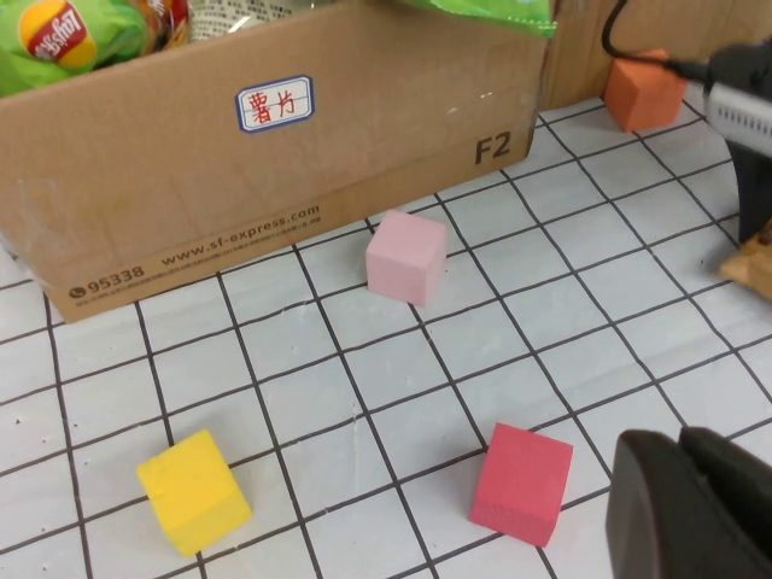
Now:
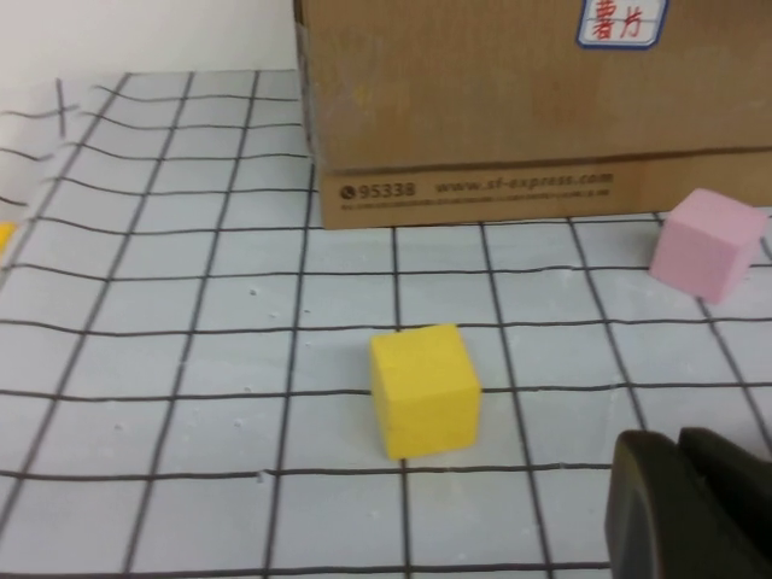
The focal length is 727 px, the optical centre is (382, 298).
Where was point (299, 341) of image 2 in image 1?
[77, 462]
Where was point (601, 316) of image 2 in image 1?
[336, 348]
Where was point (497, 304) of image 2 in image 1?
[248, 361]
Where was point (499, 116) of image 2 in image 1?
[198, 199]
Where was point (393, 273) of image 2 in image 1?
[148, 355]
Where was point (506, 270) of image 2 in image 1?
[249, 321]
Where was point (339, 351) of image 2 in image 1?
[117, 460]
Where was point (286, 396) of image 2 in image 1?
[80, 524]
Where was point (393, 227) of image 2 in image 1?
[136, 302]
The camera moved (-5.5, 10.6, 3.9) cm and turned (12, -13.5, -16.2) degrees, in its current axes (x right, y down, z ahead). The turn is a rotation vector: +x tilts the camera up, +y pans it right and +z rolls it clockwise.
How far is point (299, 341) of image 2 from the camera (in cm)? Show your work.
In image 1: (77, 462)
Lens distortion: small
Without the rotation = (77, 462) rotated by (-12, 13.5, 16.2) degrees = (197, 542)
Shift in y = 542 - 341 = 201 px
Pixels from centre = 542 - 298 = 244 px
Depth = (focal length * move down - pixels from centre * move ahead) / shift = (727 * 10.6 - 244 * 3.9) / 201 = (7706.2 - 951.6) / 201 = 6754.6 / 201 = 33.6 cm
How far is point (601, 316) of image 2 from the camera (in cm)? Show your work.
In image 1: (336, 348)
Lens distortion: small
Without the rotation = (336, 348) rotated by (-12, 13.5, 16.2) degrees = (473, 515)
Shift in y = 515 - 316 = 199 px
Pixels from centre = 515 - 298 = 217 px
Depth = (focal length * move down - pixels from centre * move ahead) / shift = (727 * 10.6 - 217 * 3.9) / 199 = (7706.2 - 846.3) / 199 = 6859.9 / 199 = 34.5 cm
